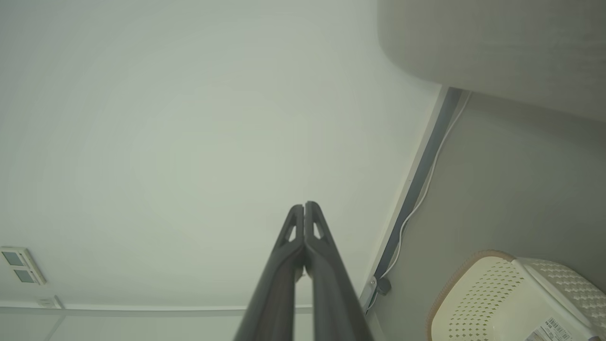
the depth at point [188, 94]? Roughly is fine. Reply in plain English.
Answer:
Point [188, 94] is at a depth of 0.57 m.
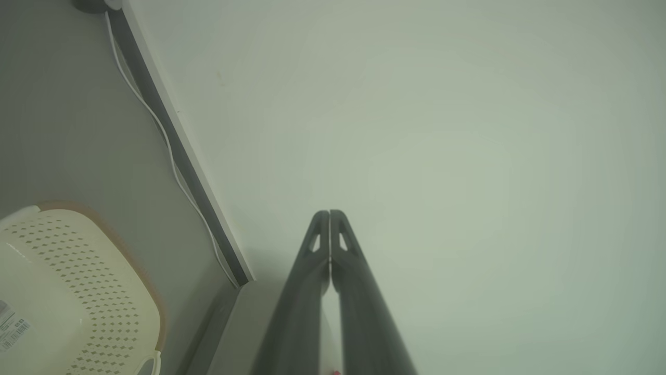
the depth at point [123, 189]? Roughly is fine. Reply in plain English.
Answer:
Point [123, 189] is at a depth of 0.55 m.
